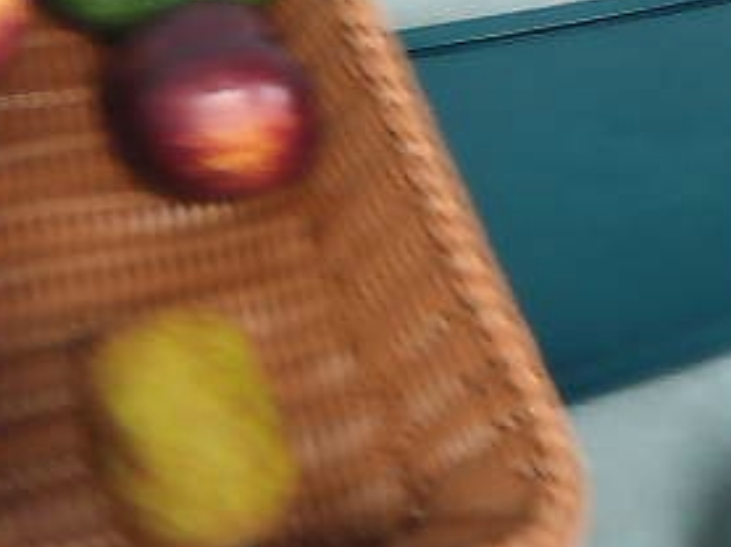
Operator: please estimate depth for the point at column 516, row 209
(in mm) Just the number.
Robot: 450
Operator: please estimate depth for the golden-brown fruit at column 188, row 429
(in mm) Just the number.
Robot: 325
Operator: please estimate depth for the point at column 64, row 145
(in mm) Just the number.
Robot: 412
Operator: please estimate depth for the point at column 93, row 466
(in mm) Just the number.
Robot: 353
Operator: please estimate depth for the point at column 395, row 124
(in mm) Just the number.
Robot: 381
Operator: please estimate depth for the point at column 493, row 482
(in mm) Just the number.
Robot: 349
